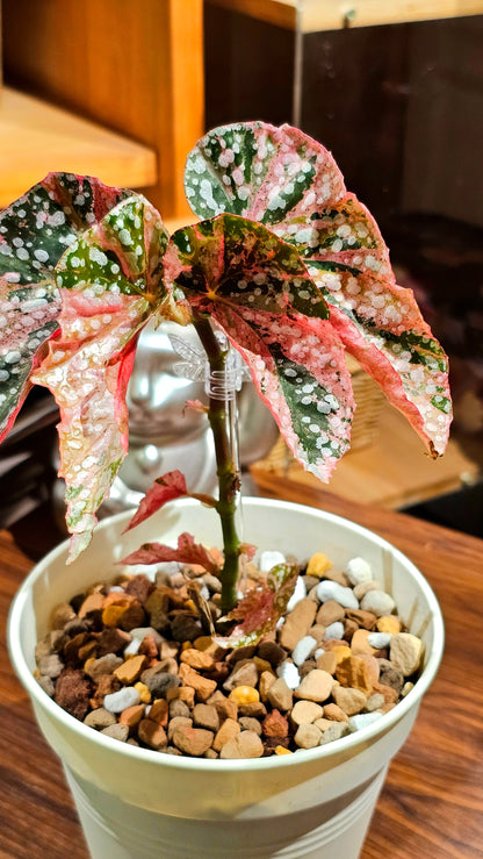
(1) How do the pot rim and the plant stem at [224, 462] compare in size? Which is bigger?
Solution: pot rim
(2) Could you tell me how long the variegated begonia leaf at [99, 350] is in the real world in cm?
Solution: 9.8
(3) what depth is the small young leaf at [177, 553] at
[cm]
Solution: 44.3
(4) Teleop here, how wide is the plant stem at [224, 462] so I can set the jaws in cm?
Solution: 0.6
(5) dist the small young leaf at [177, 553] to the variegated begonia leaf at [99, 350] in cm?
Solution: 11.3
